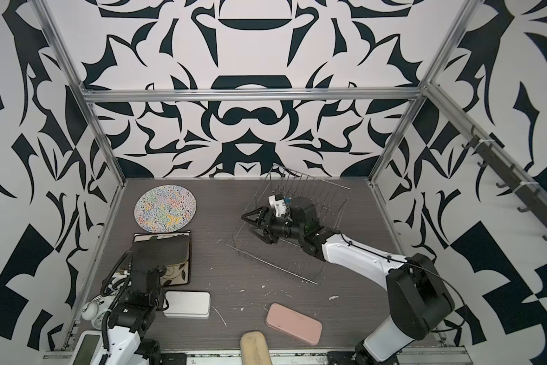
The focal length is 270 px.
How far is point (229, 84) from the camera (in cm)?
95.4
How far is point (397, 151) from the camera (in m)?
1.127
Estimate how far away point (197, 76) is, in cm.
93.1
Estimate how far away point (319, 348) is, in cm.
78.9
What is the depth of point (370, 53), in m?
0.874
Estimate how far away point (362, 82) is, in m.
0.949
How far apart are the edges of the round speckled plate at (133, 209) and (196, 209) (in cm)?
26.3
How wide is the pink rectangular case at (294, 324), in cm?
8.0
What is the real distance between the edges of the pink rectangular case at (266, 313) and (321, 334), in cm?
17.1
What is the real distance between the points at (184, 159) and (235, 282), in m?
0.603
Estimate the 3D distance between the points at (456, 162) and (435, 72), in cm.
32.2
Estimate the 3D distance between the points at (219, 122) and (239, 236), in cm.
46.4
